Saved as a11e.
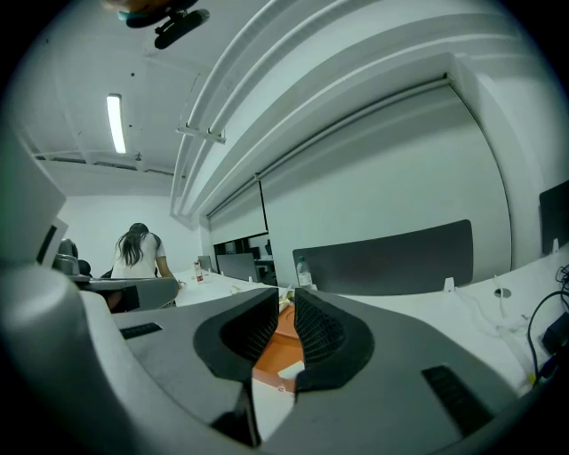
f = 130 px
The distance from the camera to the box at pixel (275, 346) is 335 millimeters.
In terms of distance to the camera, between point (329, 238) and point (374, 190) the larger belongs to point (329, 238).
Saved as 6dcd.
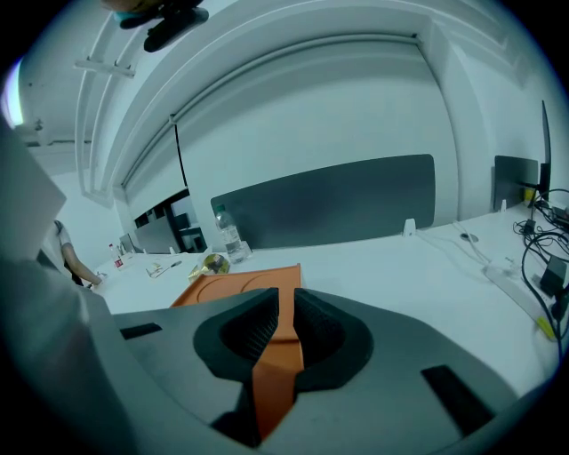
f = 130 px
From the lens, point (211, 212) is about 907 millimeters away.
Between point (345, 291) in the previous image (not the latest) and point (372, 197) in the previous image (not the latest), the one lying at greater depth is point (372, 197) in the previous image (not the latest).
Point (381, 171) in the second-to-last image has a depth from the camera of 654 millimeters.
